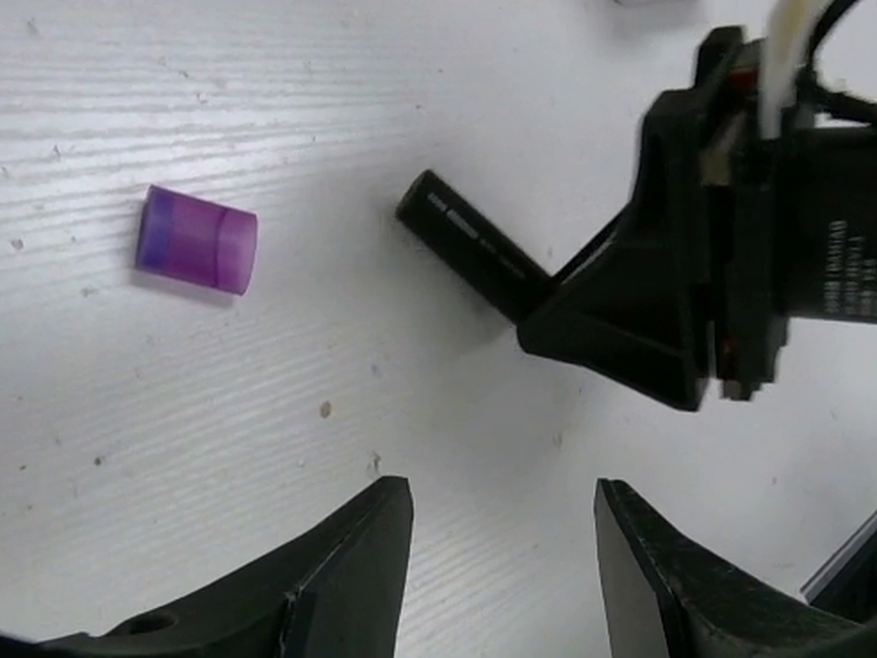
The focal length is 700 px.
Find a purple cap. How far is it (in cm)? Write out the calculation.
Position in the image: (196, 241)
Opposite edges: (187, 280), (207, 202)
Size in pixels = sqrt((207 - 187)^2 + (280 - 202)^2) = 81 px
True size: about 2.4 cm
Distance from the camera = focal length * true size / size in pixels = 700 * 2.4 / 81 = 20.7 cm
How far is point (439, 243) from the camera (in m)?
0.256
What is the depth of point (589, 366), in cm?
26.4
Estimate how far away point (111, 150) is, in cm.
20.4
